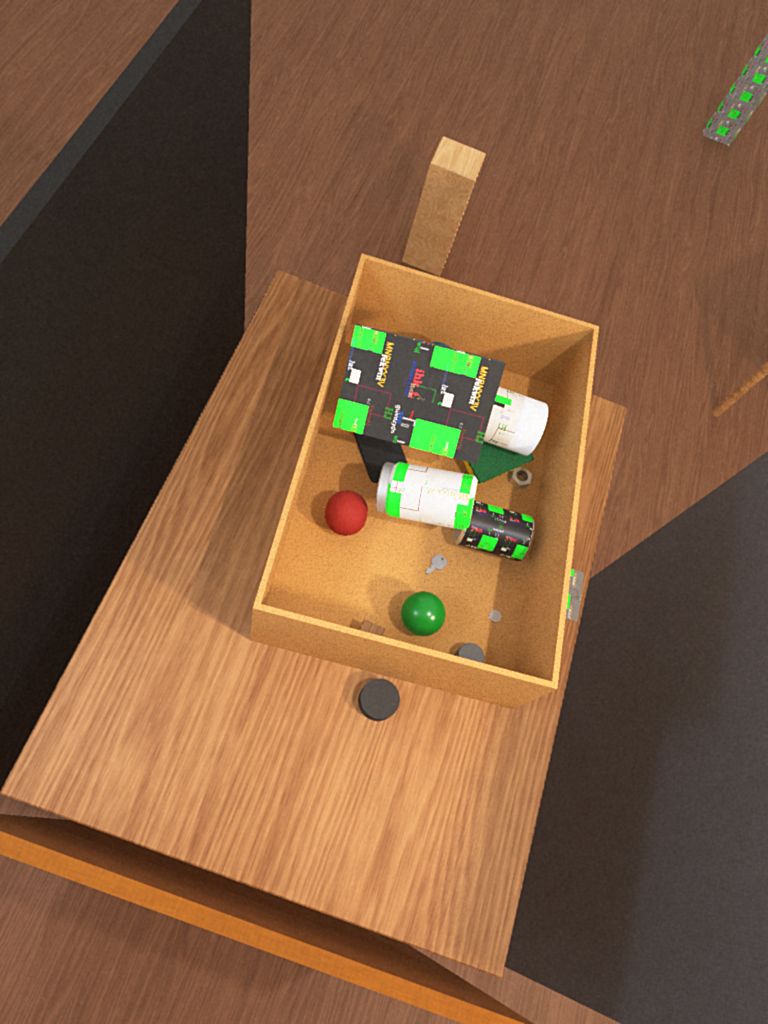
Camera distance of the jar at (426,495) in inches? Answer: 41.9
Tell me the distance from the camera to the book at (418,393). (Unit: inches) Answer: 42.8
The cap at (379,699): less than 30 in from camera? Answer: No
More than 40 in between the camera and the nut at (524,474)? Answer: Yes
